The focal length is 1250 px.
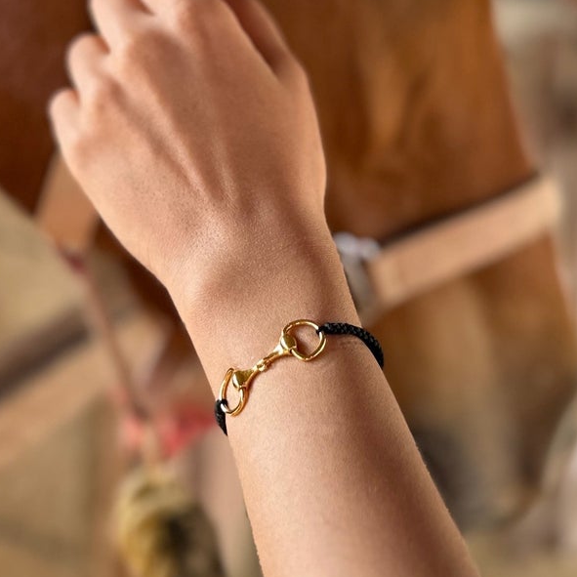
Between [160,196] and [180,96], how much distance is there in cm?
4

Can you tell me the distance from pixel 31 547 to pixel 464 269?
0.78m

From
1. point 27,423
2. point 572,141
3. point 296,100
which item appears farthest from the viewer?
point 572,141

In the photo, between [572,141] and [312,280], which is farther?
[572,141]

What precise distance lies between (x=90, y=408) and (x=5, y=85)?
0.67 m

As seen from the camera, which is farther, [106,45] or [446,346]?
[446,346]

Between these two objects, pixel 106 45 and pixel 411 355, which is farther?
pixel 411 355

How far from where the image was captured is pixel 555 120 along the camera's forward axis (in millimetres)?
2602

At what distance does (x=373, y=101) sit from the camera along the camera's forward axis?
784 mm

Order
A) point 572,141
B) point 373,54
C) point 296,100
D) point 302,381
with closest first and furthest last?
point 302,381 < point 296,100 < point 373,54 < point 572,141

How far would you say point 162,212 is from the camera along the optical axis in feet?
1.49

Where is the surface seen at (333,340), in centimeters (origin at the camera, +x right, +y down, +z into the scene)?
(1, 2, 42)

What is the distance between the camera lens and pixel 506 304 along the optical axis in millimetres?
910

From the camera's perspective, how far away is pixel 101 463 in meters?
1.39

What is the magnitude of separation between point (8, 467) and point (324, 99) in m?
0.80

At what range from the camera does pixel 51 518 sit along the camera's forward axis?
1.42 metres

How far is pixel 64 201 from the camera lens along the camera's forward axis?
0.77 m

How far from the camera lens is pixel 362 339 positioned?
16.7 inches

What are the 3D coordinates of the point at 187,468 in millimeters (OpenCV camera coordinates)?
(-117, 206, 1452)

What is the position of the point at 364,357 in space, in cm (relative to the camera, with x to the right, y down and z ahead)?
(2, 2, 42)

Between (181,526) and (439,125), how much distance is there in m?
0.32

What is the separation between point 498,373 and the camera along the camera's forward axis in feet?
2.93

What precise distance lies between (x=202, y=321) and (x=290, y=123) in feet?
0.31
